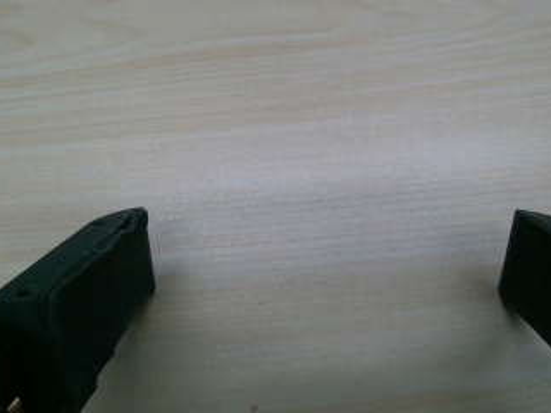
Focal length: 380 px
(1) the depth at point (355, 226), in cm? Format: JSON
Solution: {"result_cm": 10.6}
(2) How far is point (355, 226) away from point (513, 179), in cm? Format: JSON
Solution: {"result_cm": 5.1}
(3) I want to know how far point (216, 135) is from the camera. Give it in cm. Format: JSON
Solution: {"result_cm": 12.2}
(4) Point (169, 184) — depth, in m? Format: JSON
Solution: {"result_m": 0.115}
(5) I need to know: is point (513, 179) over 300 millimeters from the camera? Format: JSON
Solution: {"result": false}
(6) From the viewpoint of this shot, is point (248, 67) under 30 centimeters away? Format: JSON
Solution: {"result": true}
